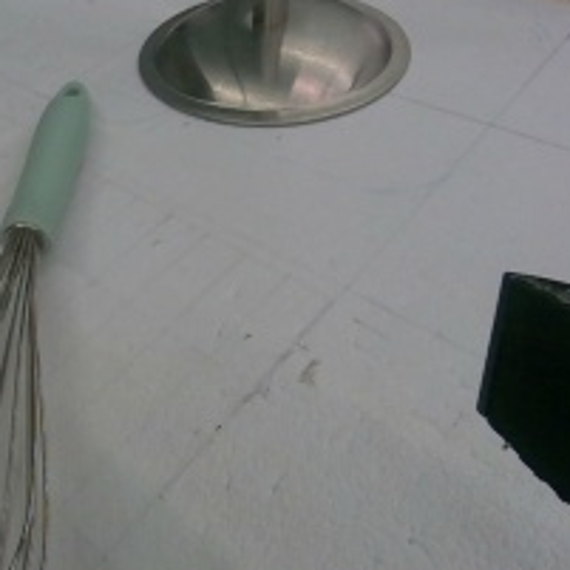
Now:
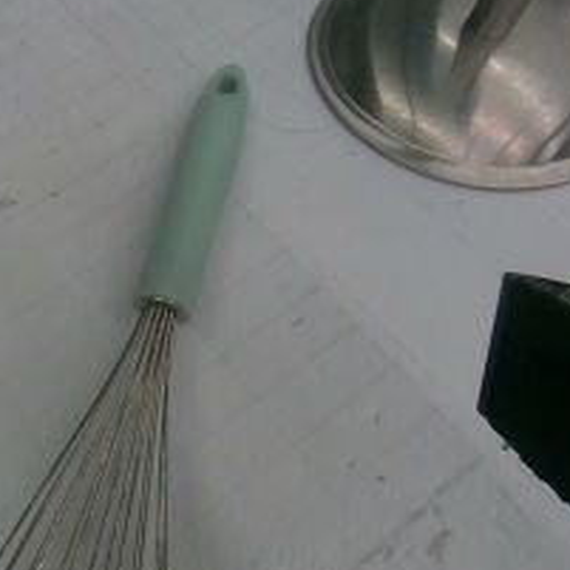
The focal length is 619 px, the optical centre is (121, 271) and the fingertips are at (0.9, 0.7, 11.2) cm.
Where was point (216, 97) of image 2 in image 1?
[62, 99]
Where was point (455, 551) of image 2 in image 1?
[324, 375]
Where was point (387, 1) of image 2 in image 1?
[202, 29]
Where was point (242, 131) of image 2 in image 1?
[88, 122]
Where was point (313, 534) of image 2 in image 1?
[194, 392]
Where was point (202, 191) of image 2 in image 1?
[53, 155]
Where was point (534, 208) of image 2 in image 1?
[339, 128]
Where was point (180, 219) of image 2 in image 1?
[35, 175]
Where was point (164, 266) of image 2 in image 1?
[23, 203]
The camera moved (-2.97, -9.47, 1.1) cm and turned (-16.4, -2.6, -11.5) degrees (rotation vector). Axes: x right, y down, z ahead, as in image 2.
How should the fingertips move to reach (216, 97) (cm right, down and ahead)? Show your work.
Match in image 1: (62, 99)
Lens distortion: small
Without the rotation = (62, 99) rotated by (16.4, 2.6, 11.5) degrees = (144, -120)
Disparity in y = -120 − 97 = -217 px
Pixels from centre = -120 − 271 = -391 px
Depth = (focal length × move down − pixels from centre × move ahead) ÷ disparity = (619 × (-9.47) − (-391) × 1.1) ÷ (-217) = (-5861.93 − (-430.1)) ÷ (-217) = -5431.83 ÷ (-217) = 25.0 cm
Right of the camera = (x − centre x) × depth ÷ focal length = (216 − 121) × 25.0 ÷ 619 = 3.8 cm
Down from the camera = (y − centre y) × depth ÷ focal length = (97 − 271) × 25.0 ÷ 619 = -7.0 cm
From the fingertips = (right, down, depth) − fingertips = (3.8, -7.0, 25.0) − (0.9, 0.7, 11.2) = (2.9, -7.7, 13.8) cm
Is that point where the fingertips would close? no
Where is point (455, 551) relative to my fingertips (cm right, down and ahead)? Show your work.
Match in image 1: (324, 375)
Lens distortion: small
Without the rotation = (324, 375) rotated by (16.4, 2.6, 11.5) degrees = (345, 239)
Disparity in y = 239 − 551 = -312 px
Pixels from centre = 239 − 271 = -32 px
Depth = (focal length × move down − pixels from centre × move ahead) ÷ disparity = (619 × (-9.47) − (-32) × 1.1) ÷ (-312) = (-5861.93 − (-35.2)) ÷ (-312) = -5826.73 ÷ (-312) = 18.7 cm
Right of the camera ≈ 10.2 cm
Down from the camera ≈ 8.6 cm
From the fingertips = (right, down, depth) − fingertips = (10.2, 8.6, 18.7) − (0.9, 0.7, 11.2) = (9.3, 7.9, 7.5) cm
Is that point where the fingertips would close? no
